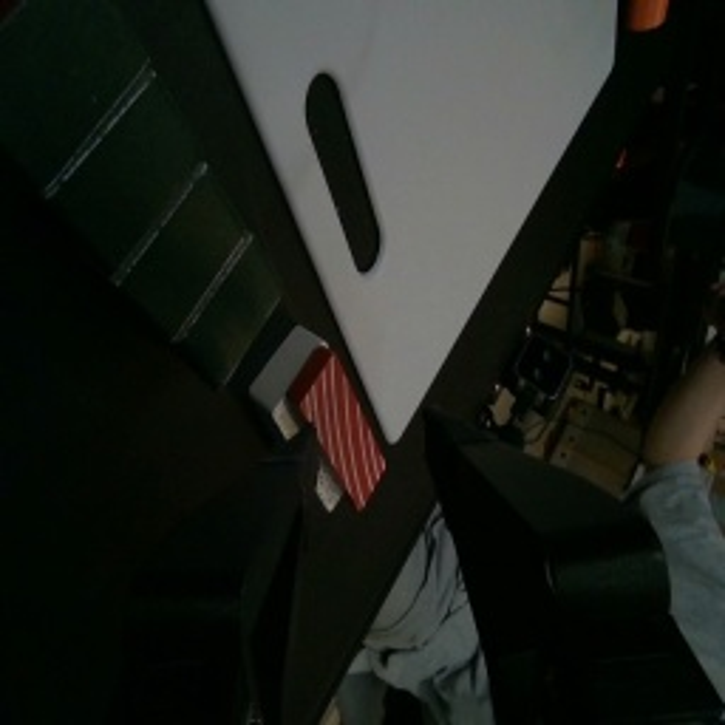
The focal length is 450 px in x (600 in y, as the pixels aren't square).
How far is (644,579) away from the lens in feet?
0.24

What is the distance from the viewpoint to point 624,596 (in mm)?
72

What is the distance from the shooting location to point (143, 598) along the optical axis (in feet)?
0.23

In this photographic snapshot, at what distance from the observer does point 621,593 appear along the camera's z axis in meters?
0.07

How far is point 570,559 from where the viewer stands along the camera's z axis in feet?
0.24

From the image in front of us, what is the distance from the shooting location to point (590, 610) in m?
0.07

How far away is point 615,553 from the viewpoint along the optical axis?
0.07 m
